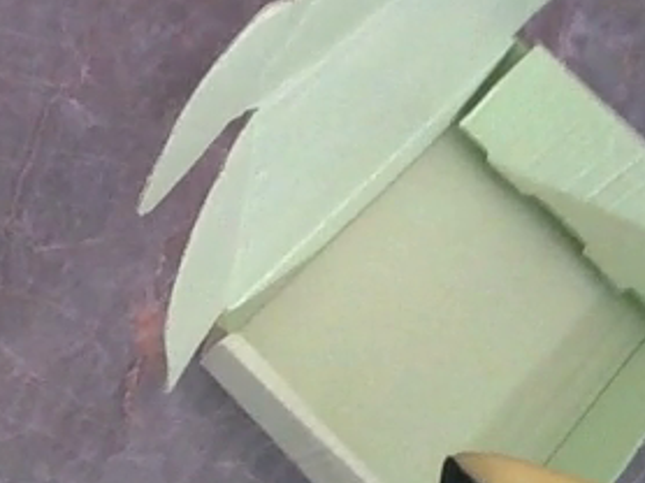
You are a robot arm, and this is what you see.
Q1. How far does the camera sit from the surface at 17,149?
A1. Close to 0.295 m.

Q2. Any idea how far the surface at 17,149 is from the surface at 641,481?
A2. It comes to 0.233 m.

Q3. what is distance of the surface at 520,124 to the camera
A3. It's 0.324 m away.

Q4. what depth is the surface at 497,228 at
A4. Somewhere near 0.339 m.

Q5. Find the depth of the surface at 428,365.
A5. Maybe 0.314 m.

Q6. At what distance from the camera does the surface at 423,293 appear?
A6. I'd say 0.322 m.

Q7. Not the pixel distance, the real one: how far is the surface at 428,365 from the surface at 520,124?
A7. Around 0.088 m, point to point.

